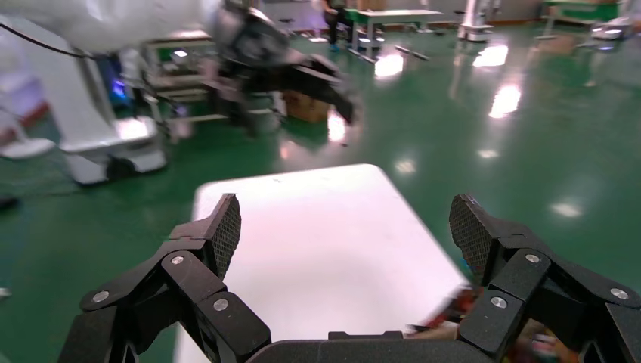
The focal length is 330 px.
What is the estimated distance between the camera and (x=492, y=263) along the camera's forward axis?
11.6 centimetres

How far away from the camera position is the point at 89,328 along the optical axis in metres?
0.076

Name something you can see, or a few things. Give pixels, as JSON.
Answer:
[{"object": "white table", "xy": [325, 243]}]

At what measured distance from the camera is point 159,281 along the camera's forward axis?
0.099 meters
